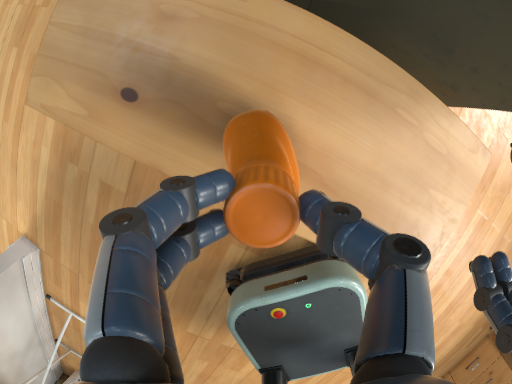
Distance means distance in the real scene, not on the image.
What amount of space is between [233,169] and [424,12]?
0.399 metres

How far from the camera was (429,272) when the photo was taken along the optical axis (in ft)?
3.192

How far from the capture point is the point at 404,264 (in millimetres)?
70

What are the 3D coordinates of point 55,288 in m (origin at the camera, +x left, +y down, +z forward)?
(1.245, 0.599, 1.110)

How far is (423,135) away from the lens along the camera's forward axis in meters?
0.355

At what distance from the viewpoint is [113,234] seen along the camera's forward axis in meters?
0.067

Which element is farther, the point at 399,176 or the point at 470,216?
the point at 470,216

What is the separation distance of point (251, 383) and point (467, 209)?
1596mm

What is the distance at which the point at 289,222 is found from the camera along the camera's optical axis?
0.395 feet

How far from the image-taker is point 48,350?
1261 mm

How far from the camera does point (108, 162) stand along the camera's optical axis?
33.56 inches

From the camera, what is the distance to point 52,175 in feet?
2.878

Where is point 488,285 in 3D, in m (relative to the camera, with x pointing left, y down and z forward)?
(-0.145, 0.058, 0.099)

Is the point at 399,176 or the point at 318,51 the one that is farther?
the point at 399,176

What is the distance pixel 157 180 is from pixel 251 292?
0.517 m

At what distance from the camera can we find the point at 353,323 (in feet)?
2.416

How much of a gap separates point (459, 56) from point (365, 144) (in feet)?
0.878

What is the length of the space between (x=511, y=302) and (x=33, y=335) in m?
2.227

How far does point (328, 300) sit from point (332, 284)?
0.065m

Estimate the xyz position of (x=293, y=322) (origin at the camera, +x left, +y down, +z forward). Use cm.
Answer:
(-12.3, 42.8, 73.4)

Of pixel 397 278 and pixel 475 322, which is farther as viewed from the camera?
pixel 475 322

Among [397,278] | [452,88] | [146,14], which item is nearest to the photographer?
[397,278]

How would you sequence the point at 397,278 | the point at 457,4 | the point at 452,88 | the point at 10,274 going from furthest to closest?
the point at 10,274 > the point at 452,88 > the point at 457,4 > the point at 397,278
